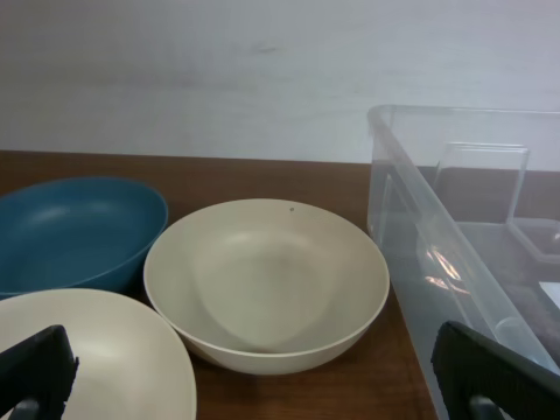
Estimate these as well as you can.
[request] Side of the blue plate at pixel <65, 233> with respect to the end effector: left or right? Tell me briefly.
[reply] Relative to the end effector, the blue plate at pixel <65, 233> falls on the left.
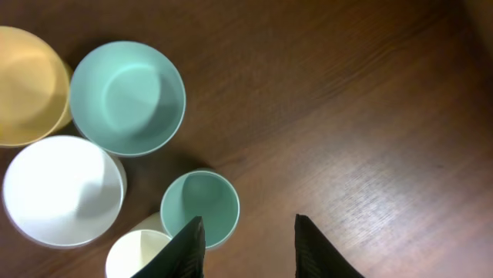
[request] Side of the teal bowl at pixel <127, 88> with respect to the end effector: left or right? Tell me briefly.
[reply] Relative to the end effector, the teal bowl at pixel <127, 88> falls on the left.
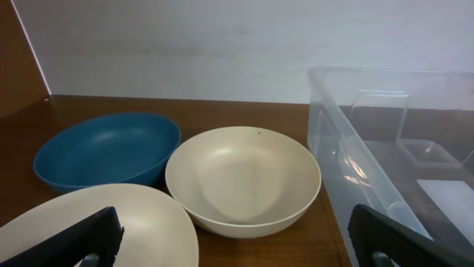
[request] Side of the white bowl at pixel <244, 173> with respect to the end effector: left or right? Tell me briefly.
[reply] Relative to the end effector, the white bowl at pixel <244, 173> falls on the right.
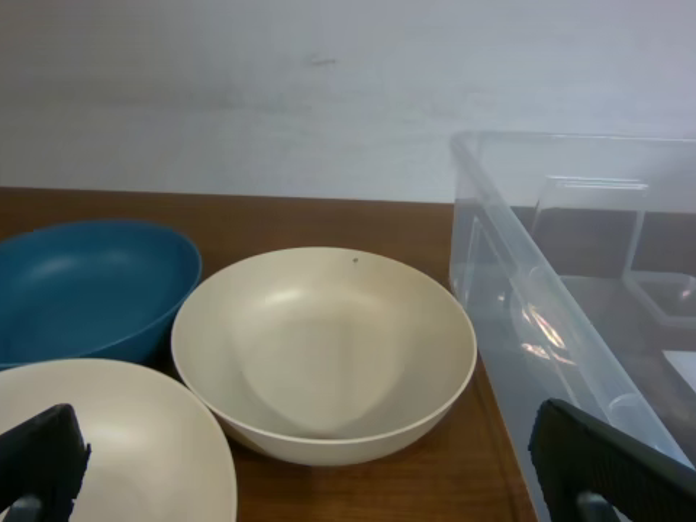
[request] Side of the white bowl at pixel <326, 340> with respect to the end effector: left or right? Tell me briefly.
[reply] Relative to the end effector, the white bowl at pixel <326, 340> falls on the right.
